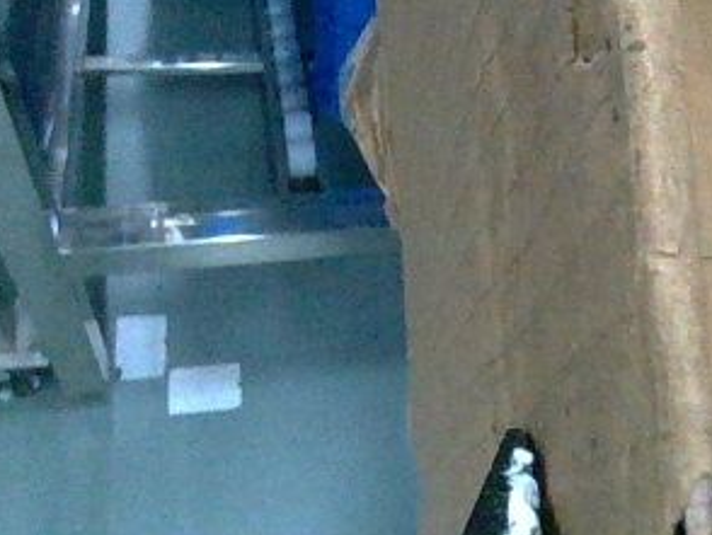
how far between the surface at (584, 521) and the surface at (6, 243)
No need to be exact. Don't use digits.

seventy centimetres

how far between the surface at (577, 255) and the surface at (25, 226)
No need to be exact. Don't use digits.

sixty-eight centimetres

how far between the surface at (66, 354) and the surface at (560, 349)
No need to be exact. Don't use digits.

eighty-one centimetres

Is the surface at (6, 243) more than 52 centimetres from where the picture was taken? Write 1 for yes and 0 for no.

1

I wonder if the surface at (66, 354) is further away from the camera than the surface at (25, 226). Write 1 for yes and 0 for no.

1

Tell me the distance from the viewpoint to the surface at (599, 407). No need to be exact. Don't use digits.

eight centimetres

